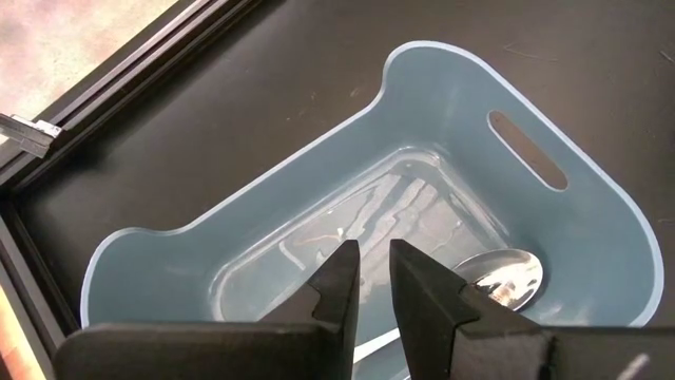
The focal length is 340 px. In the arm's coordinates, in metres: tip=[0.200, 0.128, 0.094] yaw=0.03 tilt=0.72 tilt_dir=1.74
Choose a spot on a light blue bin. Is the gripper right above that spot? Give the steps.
Light blue bin: pixel (444, 64)
Going straight down, the gripper lands at: (378, 285)
Gap right in the picture ≈ 0.036 m
Gap up in the picture ≈ 0.090 m
Picture right, in the arm's axes = (cos(yaw), sin(yaw)) = (cos(0.03), sin(0.03)) = (1.000, 0.030)
Picture up, in the arm's axes = (-sin(yaw), cos(yaw)) = (-0.030, 1.000)
Move = gap right * picture right + gap up * picture up = 0.036 * (1.000, 0.030) + 0.090 * (-0.030, 1.000) = (0.033, 0.091) m
Target = tip + move = (0.200, 0.128) + (0.033, 0.091) = (0.233, 0.219) m
Distance to move = sqrt(0.033^2 + 0.091^2) = 0.097 m
Lined up (within 0.02 m)? 0.097 >= 0.02, so no
